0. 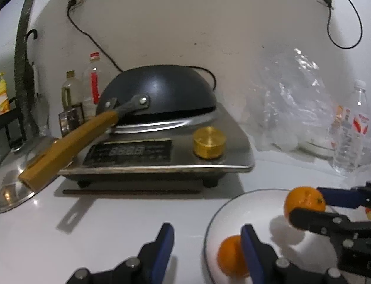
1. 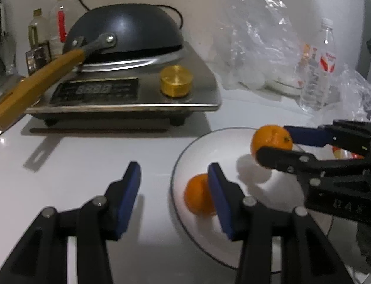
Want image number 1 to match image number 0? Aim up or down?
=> Up.
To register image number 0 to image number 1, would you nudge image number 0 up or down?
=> Up.
